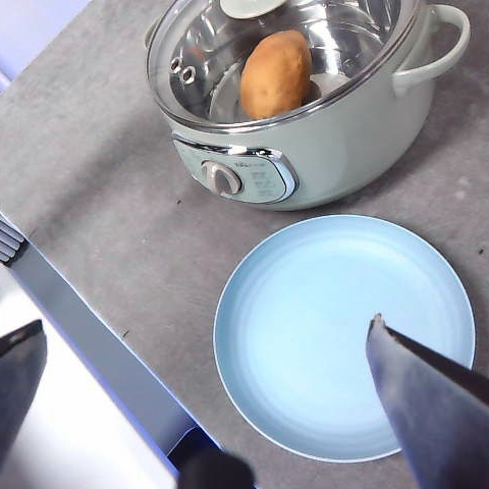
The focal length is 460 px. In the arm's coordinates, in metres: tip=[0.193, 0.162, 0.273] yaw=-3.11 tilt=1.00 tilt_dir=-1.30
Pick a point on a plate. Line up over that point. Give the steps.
Plate: pixel (342, 336)
Where the gripper would land: (326, 461)
Gap right in the picture ≈ 0.025 m
Gap up in the picture ≈ 0.093 m
Picture right, in the arm's axes = (cos(yaw), sin(yaw)) = (cos(-3.11), sin(-3.11)) = (-1.000, -0.032)
Picture up, in the arm's axes = (-sin(yaw), cos(yaw)) = (0.032, -1.000)
Move = gap right * picture right + gap up * picture up = 0.025 * (-1.000, -0.032) + 0.093 * (0.032, -1.000) = (-0.022, -0.094) m
Goal = tip + move = (0.193, 0.162) + (-0.022, -0.094) = (0.171, 0.068) m
Length of the move = sqrt((-0.022)^2 + (-0.094)^2) = 0.097 m
Lined up before the move (within 0.02 m)? 0.097 >= 0.02, so no
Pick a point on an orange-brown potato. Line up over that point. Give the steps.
Orange-brown potato: pixel (274, 73)
Where the gripper would land: (326, 461)
Gap right in the picture ≈ 0.010 m (measured parallel to the ground, though from here the point appears left of the landing spot)
Gap up in the picture ≈ 0.302 m
Picture right, in the arm's axes = (cos(yaw), sin(yaw)) = (cos(-3.11), sin(-3.11)) = (-1.000, -0.032)
Picture up, in the arm's axes = (-sin(yaw), cos(yaw)) = (0.032, -1.000)
Move = gap right * picture right + gap up * picture up = 0.010 * (-1.000, -0.032) + 0.302 * (0.032, -1.000) = (0.000, -0.302) m
Goal = tip + move = (0.193, 0.162) + (0.000, -0.302) = (0.193, -0.140) m
Length of the move = sqrt(0.000^2 + (-0.302)^2) = 0.302 m
Lined up before the move (within 0.02 m)? 0.302 >= 0.02, so no
